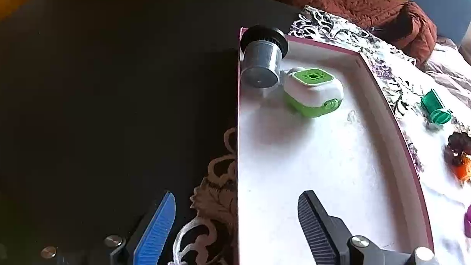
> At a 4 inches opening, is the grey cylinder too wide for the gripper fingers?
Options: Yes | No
No
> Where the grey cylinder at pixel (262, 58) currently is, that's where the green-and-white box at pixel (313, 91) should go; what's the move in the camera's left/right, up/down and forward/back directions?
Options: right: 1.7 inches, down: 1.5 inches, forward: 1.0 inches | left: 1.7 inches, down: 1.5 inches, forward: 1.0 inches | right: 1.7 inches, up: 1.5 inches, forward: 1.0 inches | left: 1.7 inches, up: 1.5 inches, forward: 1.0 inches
left: 1.7 inches, up: 1.5 inches, forward: 1.0 inches
